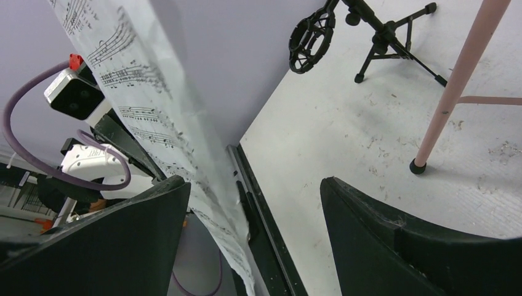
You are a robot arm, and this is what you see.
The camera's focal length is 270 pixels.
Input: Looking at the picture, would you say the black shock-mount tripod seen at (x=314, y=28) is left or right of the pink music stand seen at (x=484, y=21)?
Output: left
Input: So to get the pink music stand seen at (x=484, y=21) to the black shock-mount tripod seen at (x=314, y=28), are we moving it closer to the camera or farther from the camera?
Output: farther
